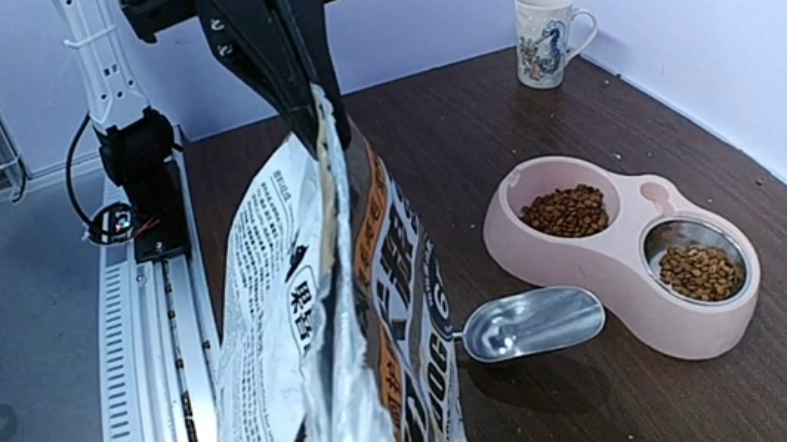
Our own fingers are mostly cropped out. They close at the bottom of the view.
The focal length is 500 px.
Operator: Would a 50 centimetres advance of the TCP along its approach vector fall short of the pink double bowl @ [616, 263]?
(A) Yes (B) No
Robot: B
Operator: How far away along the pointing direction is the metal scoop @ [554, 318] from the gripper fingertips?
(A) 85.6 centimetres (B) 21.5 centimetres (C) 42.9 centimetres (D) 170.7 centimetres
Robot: B
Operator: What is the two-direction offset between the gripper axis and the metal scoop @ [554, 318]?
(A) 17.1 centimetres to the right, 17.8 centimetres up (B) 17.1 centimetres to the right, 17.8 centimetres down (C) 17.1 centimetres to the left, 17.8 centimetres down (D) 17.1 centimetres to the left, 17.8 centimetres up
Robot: B
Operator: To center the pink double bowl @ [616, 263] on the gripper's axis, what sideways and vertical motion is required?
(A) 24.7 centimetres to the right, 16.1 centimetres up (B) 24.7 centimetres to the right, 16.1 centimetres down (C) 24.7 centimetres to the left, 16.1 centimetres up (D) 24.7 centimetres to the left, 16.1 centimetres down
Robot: B
